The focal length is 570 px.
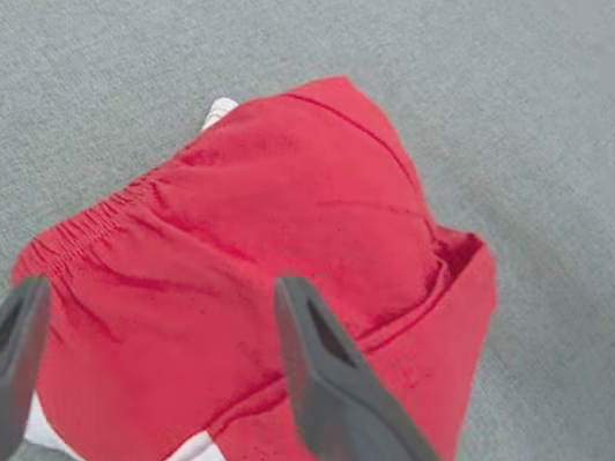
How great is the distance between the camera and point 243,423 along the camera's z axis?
172 millimetres

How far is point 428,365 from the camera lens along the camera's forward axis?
0.19 metres

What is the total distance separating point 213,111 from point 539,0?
1.023 ft

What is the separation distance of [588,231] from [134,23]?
0.27 meters

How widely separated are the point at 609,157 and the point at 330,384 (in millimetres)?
371

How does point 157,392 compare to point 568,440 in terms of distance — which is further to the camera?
point 568,440

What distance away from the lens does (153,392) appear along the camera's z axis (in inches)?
6.66

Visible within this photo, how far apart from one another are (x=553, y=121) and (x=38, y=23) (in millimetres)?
307

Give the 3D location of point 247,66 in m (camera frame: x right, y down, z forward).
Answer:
(-0.031, -0.087, 0.302)

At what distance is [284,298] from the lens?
0.10 m

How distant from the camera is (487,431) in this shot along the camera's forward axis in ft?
0.86

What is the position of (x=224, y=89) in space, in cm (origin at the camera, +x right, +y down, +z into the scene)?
(-4.1, -7.2, 28.6)

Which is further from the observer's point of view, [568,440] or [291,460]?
[568,440]

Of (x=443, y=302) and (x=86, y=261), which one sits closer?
(x=86, y=261)

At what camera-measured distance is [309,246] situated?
0.18m

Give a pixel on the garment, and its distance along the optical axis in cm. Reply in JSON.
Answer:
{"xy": [273, 192], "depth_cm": 17.7}

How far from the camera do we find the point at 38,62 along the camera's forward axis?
25.1 centimetres

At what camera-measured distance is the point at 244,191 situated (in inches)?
6.91
